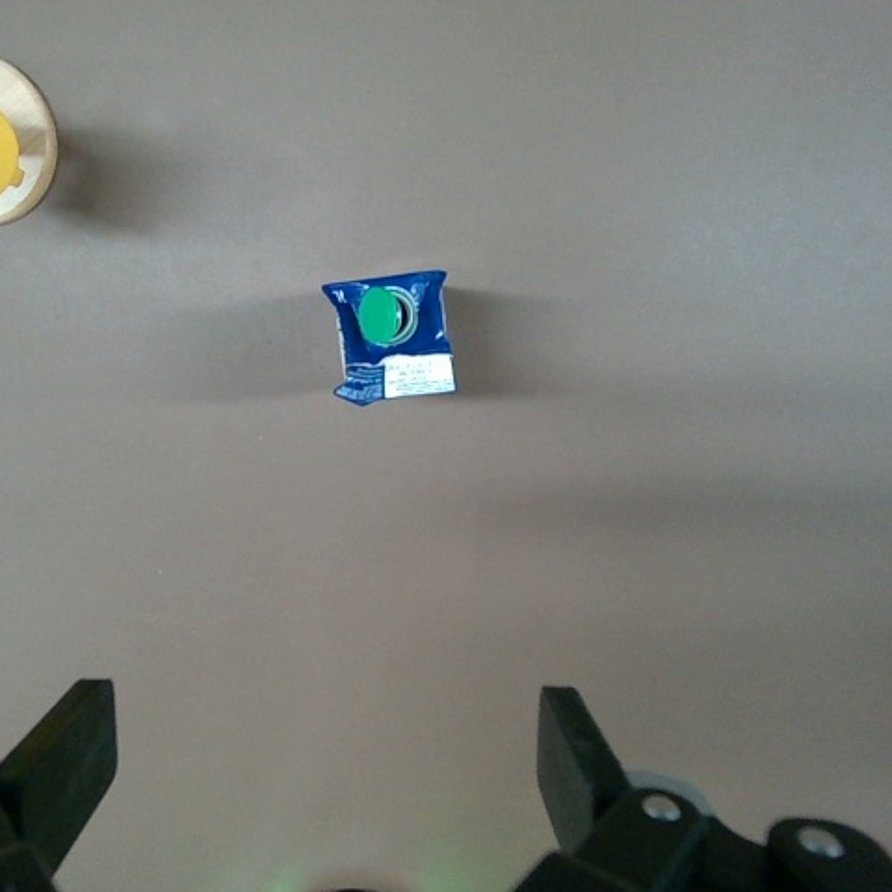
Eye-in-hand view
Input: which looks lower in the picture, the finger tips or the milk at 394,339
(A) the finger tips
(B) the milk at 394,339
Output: (A) the finger tips
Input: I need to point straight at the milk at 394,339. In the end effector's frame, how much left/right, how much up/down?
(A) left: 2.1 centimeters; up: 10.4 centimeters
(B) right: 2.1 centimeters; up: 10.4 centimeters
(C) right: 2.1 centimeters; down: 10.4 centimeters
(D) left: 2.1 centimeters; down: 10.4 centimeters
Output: (B) right: 2.1 centimeters; up: 10.4 centimeters
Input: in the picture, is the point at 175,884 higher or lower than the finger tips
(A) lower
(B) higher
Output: (A) lower
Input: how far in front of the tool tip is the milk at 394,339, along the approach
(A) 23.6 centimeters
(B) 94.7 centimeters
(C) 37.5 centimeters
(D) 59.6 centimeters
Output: (A) 23.6 centimeters
